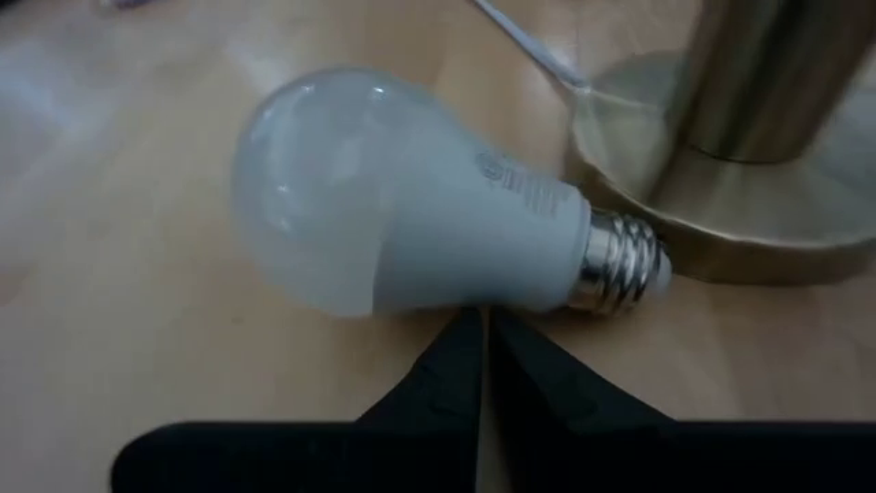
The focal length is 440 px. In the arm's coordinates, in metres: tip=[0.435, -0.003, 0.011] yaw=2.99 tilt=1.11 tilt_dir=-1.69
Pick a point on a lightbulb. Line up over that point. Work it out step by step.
Lightbulb: pixel (409, 206)
Spot straight below the gripper: (482, 327)
Error right in the image ≈ -0.013 m
Error up in the image ≈ 0.004 m
Image right, in the arm's axes = (cos(yaw), sin(yaw)) = (cos(2.99), sin(2.99)) = (-0.989, 0.151)
Image up, in the arm's axes = (-sin(yaw), cos(yaw)) = (-0.151, -0.989)
Move = error right * image right + error up * image up = -0.013 * (-0.989, 0.151) + 0.004 * (-0.151, -0.989) = (0.012, -0.006) m
New position = tip + move = (0.435, -0.003) + (0.012, -0.006) = (0.447, -0.009) m
Distance to move = sqrt(0.012^2 + (-0.006)^2) = 0.013 m
Lined up before the move (within 0.02 m)? 0.013 < 0.02, so yes
